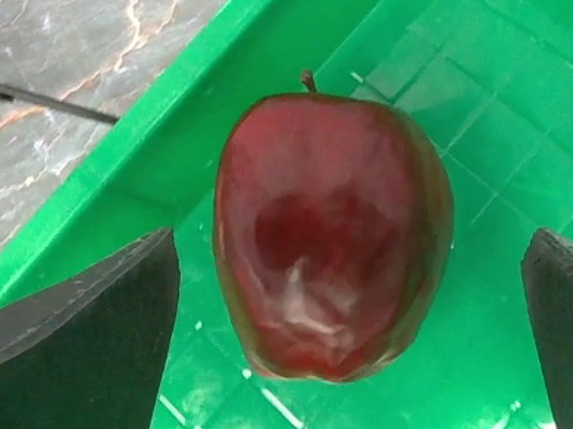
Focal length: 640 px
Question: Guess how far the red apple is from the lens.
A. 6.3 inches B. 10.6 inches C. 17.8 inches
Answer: A

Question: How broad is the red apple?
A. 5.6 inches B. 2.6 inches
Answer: B

